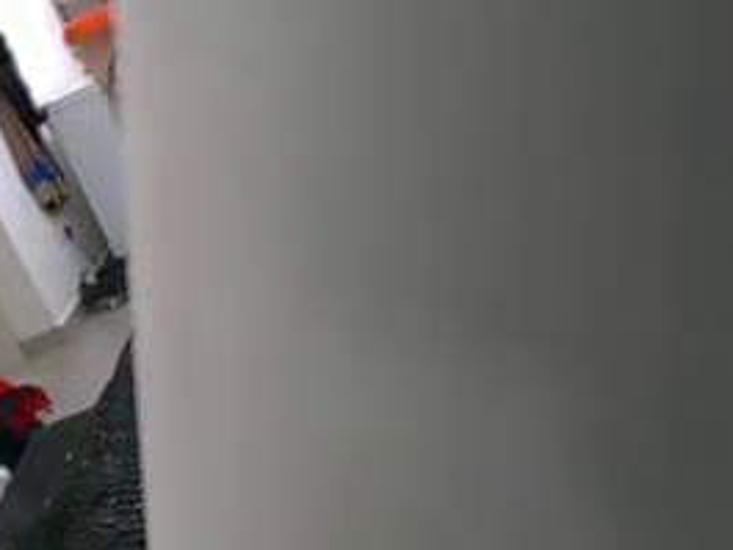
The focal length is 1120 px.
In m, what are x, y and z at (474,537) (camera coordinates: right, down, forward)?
(0.005, 0.013, 0.055)

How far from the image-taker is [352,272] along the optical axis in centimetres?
5.2

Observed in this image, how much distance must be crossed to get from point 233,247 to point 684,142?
0.022 metres

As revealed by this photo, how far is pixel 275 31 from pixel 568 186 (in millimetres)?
15

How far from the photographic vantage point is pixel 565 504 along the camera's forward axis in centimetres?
5.4

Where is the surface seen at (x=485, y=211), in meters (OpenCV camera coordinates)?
(0.005, -0.003, 0.049)

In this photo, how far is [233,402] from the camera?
58mm

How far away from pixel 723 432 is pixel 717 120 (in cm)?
1.5

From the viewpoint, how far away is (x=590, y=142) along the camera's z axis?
47 millimetres

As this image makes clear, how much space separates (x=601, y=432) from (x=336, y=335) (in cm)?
1.3

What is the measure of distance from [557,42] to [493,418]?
18mm

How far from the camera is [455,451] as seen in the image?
0.053 metres

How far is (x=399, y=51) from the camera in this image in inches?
1.86

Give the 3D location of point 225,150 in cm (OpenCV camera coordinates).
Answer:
(-0.7, -0.6, 5.3)

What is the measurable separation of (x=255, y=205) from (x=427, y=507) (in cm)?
1.7

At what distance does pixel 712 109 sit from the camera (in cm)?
4.5

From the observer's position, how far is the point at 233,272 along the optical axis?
0.055m

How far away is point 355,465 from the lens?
0.055 m
